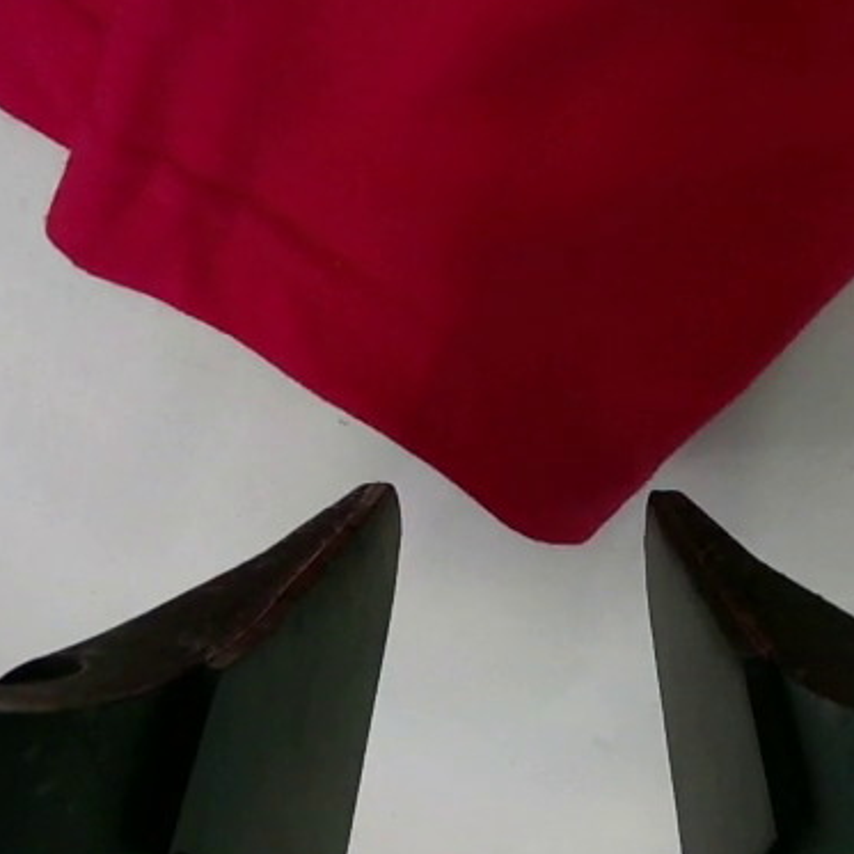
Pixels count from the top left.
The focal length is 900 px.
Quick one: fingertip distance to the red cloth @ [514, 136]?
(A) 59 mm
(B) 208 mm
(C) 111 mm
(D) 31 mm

A

